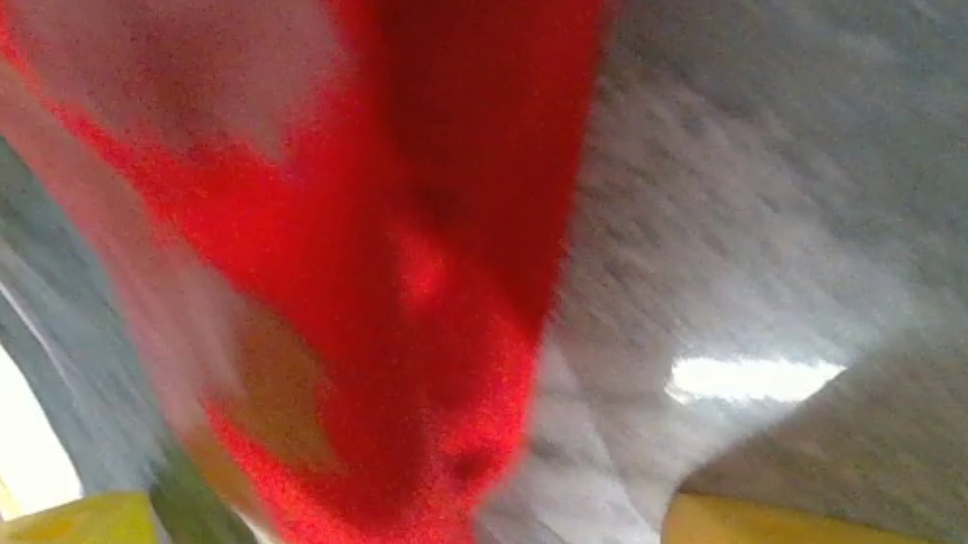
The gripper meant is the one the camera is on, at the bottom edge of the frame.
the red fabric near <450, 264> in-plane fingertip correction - 0 cm to the right, 3 cm up
